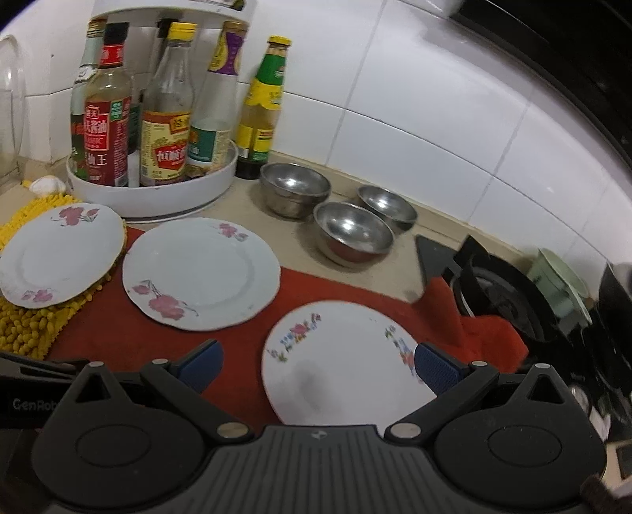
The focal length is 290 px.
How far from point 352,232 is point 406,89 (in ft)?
0.968

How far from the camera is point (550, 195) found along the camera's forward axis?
49.2 cm

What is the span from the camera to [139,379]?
75mm

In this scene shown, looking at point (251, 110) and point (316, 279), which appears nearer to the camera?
point (316, 279)

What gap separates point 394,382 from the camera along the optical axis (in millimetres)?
267

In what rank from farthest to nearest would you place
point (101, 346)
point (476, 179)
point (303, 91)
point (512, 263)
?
point (512, 263) > point (476, 179) > point (303, 91) > point (101, 346)

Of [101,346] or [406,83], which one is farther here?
[406,83]

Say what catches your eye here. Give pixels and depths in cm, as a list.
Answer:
- white turntable tray (158, 198): 32.5 cm
- gas burner (502, 293): 42.4 cm

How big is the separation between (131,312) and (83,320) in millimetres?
53

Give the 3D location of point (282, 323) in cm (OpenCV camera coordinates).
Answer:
(-3.3, 4.6, 27.7)

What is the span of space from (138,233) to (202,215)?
10.2 cm

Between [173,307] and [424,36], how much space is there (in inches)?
22.14

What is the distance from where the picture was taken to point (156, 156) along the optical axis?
29.5 cm

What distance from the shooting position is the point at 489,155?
1.572ft

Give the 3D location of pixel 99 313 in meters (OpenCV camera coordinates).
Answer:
(-0.209, 0.038, 0.225)

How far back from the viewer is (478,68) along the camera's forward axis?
38.0cm

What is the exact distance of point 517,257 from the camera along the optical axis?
23.12 inches

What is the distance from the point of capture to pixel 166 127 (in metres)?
0.275
